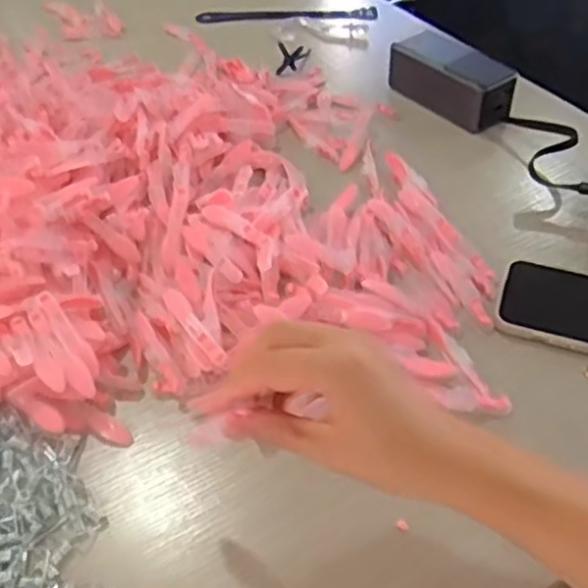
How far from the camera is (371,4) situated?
859mm

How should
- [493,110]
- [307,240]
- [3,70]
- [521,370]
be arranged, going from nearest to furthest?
[521,370], [307,240], [493,110], [3,70]

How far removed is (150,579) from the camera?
0.401 m

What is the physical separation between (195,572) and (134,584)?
35 millimetres

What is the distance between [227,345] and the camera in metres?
0.482

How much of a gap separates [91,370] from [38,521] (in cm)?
9.8

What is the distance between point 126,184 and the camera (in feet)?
1.882

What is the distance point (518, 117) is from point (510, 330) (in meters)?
0.268

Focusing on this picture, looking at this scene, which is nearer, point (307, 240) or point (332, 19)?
point (307, 240)

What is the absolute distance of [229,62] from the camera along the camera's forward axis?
0.742 m

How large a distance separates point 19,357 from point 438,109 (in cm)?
45.6

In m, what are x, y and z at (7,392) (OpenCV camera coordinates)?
(-0.192, 0.066, 0.457)

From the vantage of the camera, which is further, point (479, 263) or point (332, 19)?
point (332, 19)

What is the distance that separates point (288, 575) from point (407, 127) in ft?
1.469

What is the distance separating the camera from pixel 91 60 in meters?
0.786

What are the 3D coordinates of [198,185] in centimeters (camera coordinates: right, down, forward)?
(-8.5, -9.7, 61.3)

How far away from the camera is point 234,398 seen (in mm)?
314

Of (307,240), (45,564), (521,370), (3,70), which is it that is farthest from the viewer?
(3,70)

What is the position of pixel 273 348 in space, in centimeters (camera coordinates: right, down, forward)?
(-1.0, 2.5, 31.9)

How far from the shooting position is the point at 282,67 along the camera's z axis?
742 mm

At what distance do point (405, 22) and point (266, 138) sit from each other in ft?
0.902

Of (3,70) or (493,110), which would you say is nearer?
(493,110)

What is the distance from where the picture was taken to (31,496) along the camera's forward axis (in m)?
0.407
